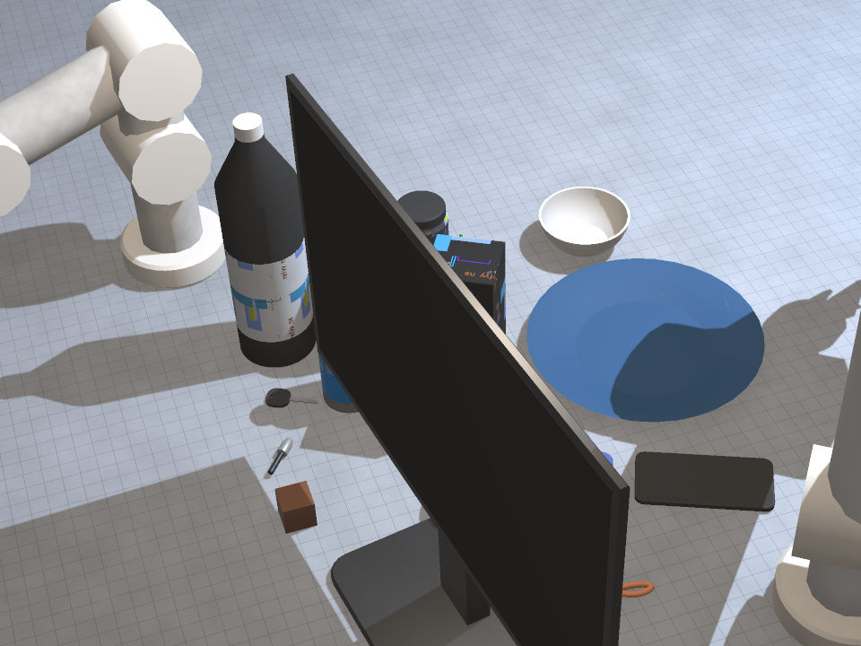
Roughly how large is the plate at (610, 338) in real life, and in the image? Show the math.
Real size ≈ 26.5 cm
Edges: (526, 334), (764, 346)
Apparent size = sqrt((764 - 526)^2 + (346 - 334)^2) = 238 px
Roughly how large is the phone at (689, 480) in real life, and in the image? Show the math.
Real size ≈ 14.1 cm
Edges: (635, 477), (773, 485)
Apparent size = sqrt((773 - 635)^2 + (485 - 477)^2) = 138 px
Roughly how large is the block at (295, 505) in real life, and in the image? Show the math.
Real size ≈ 4.7 cm
Edges: (290, 484), (302, 528)
Apparent size = sqrt((302 - 290)^2 + (528 - 484)^2) = 46 px
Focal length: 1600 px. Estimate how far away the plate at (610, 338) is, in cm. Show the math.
Depth = focal length * real size / apparent size = 1600 * 26.5 / 238 = 178.2 cm
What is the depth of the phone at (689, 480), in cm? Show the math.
Depth = focal length * real size / apparent size = 1600 * 14.1 / 138 = 163.5 cm
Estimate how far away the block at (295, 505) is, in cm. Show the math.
Depth = focal length * real size / apparent size = 1600 * 4.7 / 46 = 163.5 cm
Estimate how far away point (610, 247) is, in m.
1.905
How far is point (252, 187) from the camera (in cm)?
165.0
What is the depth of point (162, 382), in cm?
180.4
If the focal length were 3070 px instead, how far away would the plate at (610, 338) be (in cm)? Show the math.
Depth = focal length * real size / apparent size = 3070 * 26.5 / 238 = 341.8 cm
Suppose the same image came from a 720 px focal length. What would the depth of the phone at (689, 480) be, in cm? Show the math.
Depth = focal length * real size / apparent size = 720 * 14.1 / 138 = 73.6 cm
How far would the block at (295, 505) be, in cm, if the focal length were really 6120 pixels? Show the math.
Depth = focal length * real size / apparent size = 6120 * 4.7 / 46 = 625.3 cm
